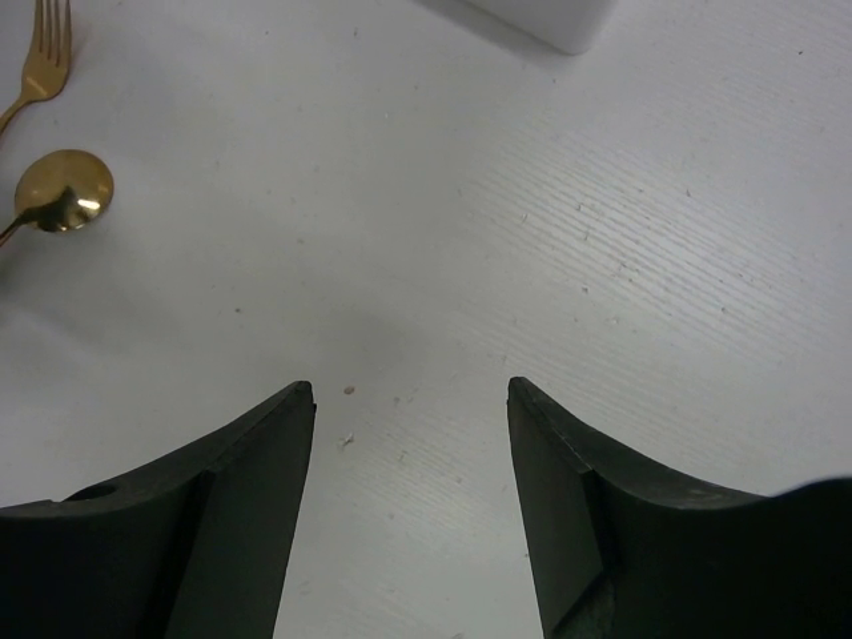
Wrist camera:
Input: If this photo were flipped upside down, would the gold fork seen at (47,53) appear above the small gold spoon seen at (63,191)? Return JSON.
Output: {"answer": "no"}
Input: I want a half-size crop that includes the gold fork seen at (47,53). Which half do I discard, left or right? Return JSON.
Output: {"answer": "right"}
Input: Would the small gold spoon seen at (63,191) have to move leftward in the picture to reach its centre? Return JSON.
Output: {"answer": "no"}
